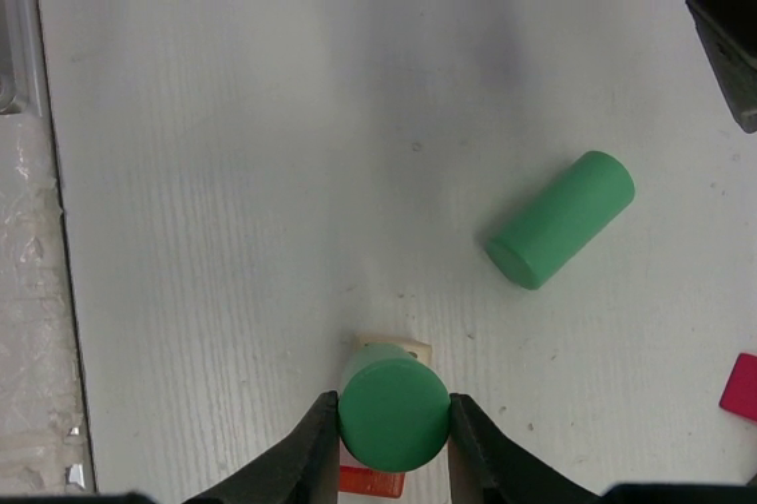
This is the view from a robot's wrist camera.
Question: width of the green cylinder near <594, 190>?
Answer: 1.1 inches

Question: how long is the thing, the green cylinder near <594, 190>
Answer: 2.5 inches

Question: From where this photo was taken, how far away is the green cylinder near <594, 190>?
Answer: 8.3 inches

